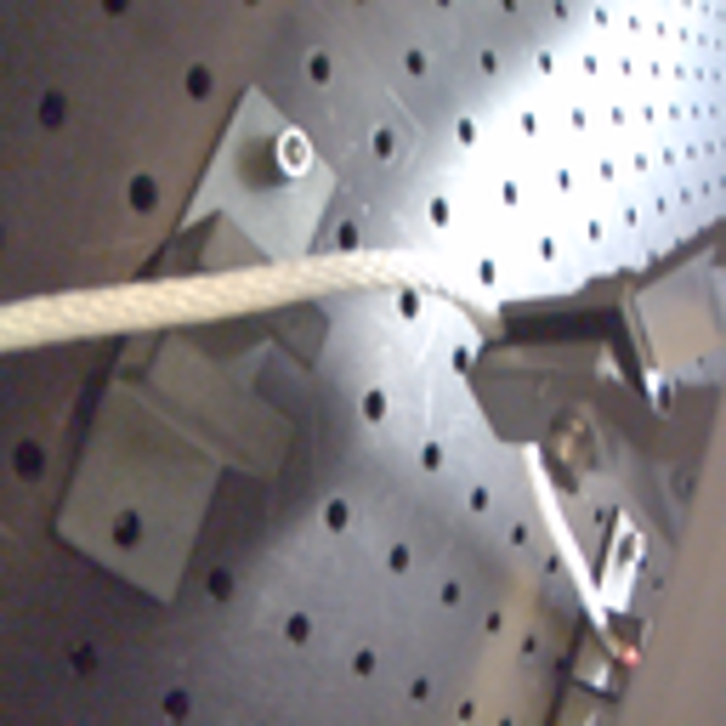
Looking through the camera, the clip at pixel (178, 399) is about 3.8 inches away.
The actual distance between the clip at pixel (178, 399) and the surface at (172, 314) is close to 0.4 inches.
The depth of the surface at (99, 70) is 4.4 inches.
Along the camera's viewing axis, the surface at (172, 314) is 3.8 inches out.
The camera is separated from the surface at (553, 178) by 8.2 inches.
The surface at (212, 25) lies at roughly 5.0 inches from the camera.
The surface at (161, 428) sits 4.7 inches from the camera.
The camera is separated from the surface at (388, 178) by 6.3 inches.
